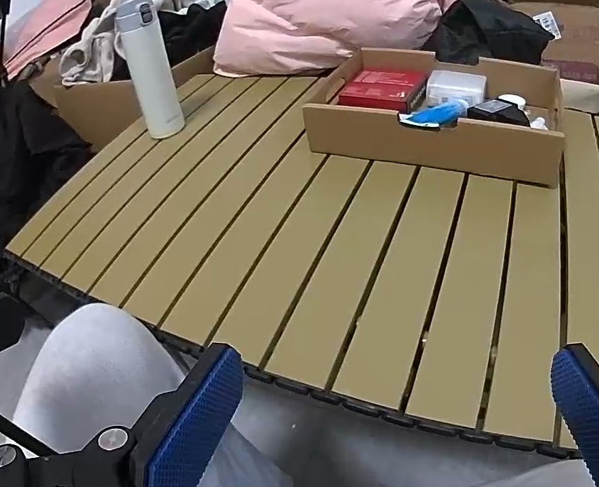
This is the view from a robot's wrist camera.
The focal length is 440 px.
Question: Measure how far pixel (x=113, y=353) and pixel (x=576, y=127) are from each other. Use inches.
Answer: About 24.1 in.

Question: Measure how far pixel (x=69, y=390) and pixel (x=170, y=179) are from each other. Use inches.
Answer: About 13.6 in.

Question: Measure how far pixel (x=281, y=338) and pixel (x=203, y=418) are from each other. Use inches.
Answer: About 10.4 in.

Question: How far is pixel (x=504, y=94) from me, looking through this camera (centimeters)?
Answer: Estimated at 55.7 cm.

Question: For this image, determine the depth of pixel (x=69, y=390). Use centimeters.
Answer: Approximately 26.6 cm.

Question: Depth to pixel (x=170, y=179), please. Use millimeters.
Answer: Approximately 559 mm.

